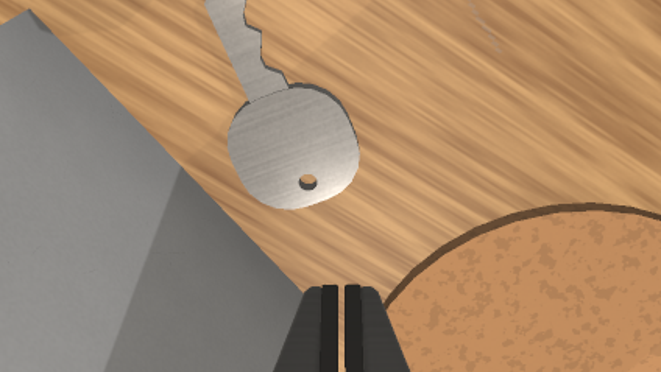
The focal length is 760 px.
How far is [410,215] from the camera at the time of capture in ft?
0.560

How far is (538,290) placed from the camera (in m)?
0.174

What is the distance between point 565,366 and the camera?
18.4cm

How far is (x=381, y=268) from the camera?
0.177 m

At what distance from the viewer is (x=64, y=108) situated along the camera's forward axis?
0.454 feet

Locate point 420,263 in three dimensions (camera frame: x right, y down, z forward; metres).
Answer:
(0.021, 0.018, 0.176)

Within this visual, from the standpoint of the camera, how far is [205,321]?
13.5 centimetres

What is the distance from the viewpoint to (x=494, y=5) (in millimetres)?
150

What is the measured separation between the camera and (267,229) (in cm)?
17.2

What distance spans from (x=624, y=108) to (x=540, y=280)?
1.70 inches

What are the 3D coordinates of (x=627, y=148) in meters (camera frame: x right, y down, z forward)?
(0.064, -0.008, 0.164)
